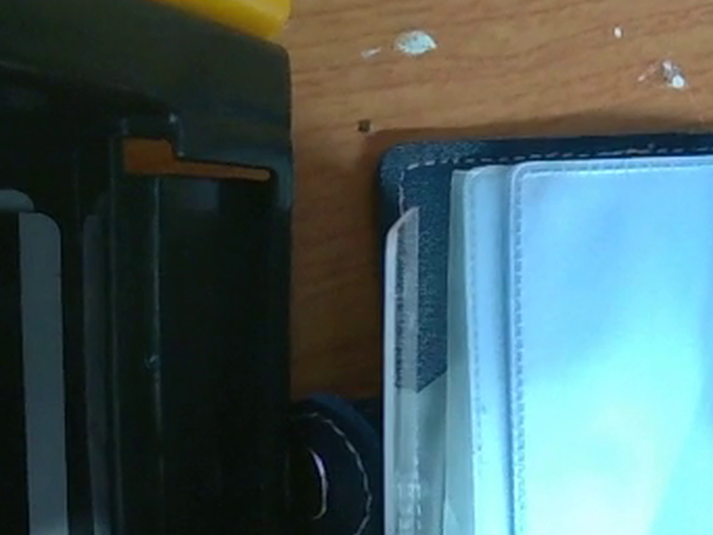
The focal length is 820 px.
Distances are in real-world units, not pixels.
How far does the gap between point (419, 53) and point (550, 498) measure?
7.7 cm

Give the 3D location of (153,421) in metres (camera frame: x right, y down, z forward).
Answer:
(-0.021, 0.016, 0.084)

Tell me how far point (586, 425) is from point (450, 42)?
6.8 cm

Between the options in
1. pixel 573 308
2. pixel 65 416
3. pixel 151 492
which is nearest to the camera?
pixel 151 492

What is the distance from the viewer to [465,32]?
13.7cm

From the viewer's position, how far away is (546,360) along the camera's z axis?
13.4 cm

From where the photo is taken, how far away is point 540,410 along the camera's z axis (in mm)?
134

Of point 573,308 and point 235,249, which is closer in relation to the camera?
point 235,249

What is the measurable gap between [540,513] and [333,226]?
59mm

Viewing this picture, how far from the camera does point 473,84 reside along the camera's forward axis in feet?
0.452

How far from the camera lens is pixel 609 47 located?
0.144 meters

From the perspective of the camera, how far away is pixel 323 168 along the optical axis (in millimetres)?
132

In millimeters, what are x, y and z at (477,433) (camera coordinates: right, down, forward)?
(20, 27, 133)

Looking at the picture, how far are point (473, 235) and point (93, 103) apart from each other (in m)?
0.072

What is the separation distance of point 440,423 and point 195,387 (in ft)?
0.185

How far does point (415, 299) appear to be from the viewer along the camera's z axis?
5.19 inches

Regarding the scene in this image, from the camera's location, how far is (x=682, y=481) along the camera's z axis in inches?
5.57

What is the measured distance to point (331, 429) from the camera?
12.3cm

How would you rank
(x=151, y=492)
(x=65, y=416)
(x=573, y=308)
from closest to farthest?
(x=151, y=492) < (x=65, y=416) < (x=573, y=308)

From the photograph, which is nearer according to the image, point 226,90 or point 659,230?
point 226,90

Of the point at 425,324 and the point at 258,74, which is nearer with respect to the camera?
the point at 258,74

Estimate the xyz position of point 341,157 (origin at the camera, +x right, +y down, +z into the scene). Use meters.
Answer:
(-0.002, -0.018, 0.133)

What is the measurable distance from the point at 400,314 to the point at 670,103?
0.065m
